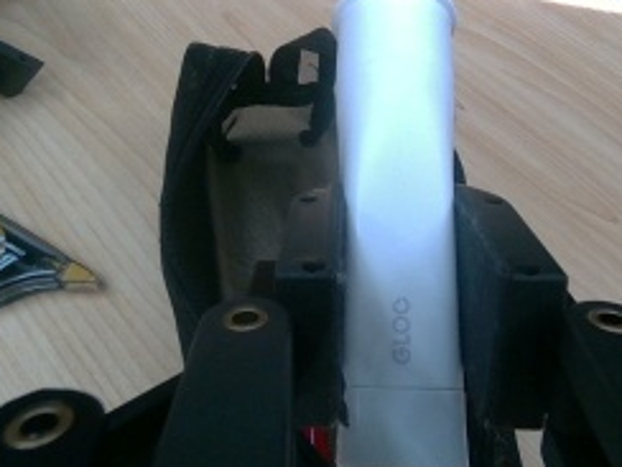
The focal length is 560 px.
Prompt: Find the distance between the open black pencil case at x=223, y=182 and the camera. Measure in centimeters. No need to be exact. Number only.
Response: 25

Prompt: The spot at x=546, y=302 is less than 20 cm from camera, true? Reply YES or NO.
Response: YES.

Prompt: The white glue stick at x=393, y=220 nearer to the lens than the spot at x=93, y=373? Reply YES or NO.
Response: YES.

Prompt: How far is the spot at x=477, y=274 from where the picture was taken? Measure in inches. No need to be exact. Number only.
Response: 3

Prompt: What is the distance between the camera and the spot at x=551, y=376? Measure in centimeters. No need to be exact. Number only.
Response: 8

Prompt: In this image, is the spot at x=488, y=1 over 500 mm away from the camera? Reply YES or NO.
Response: NO.

